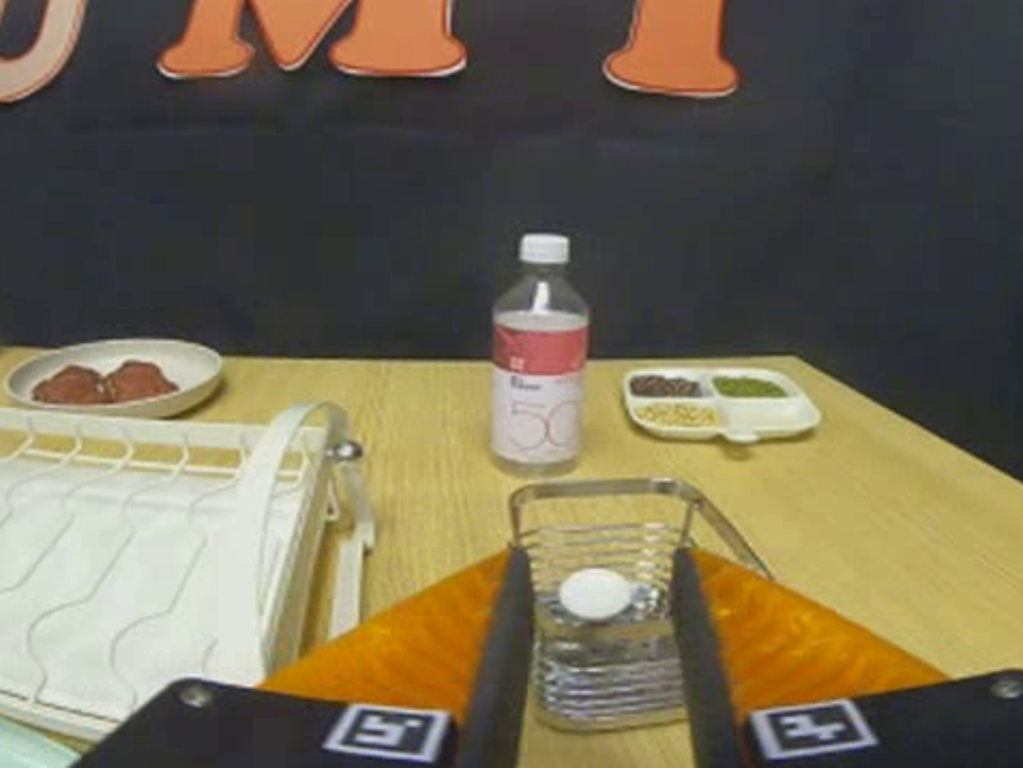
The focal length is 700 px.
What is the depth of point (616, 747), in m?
0.21
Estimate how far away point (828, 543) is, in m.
0.36
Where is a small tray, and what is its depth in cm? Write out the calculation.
Position in the image: (747, 415)
Edge pixels: (622, 401), (815, 405)
Size in the image = sqrt((815 - 622)^2 + (405 - 401)^2) = 193 px
Actual size: about 15.6 cm
Depth = focal length * actual size / size in the image = 700 * 15.6 / 193 = 56.6 cm
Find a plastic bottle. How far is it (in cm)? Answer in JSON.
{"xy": [537, 307], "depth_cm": 41.9}
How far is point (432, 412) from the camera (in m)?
0.56
